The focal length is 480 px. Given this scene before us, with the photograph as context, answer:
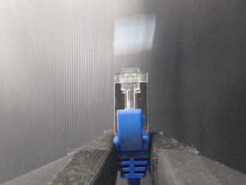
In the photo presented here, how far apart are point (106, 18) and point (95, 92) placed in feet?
0.123

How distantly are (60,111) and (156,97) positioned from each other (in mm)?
46

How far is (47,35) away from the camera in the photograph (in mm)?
238

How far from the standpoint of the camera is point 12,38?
0.787ft

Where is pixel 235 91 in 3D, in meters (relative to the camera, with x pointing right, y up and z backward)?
(0.051, 0.000, -0.218)

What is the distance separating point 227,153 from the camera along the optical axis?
0.693 ft

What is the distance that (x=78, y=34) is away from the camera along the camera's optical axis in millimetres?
236

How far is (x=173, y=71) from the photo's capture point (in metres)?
0.225

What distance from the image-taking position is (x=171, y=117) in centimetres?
21.9

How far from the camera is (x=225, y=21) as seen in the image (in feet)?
0.748

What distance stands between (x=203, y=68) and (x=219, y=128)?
29 millimetres

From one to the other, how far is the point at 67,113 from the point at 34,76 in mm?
25

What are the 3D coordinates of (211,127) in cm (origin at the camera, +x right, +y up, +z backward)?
(4.0, -1.6, -21.5)

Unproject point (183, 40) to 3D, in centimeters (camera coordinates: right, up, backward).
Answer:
(2.8, 2.4, -22.8)

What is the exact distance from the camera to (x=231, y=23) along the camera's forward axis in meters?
0.227

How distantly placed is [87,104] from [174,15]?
6.0 centimetres

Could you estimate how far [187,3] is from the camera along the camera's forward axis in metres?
0.232
